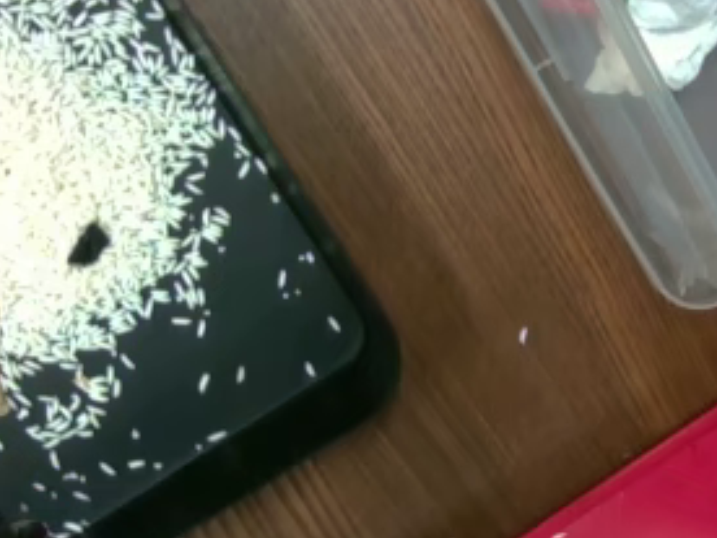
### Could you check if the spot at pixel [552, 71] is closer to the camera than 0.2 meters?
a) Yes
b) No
b

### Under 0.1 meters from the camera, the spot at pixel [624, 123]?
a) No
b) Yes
a

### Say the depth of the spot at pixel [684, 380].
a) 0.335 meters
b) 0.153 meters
a

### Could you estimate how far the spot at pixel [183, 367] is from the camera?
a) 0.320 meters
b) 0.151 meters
a

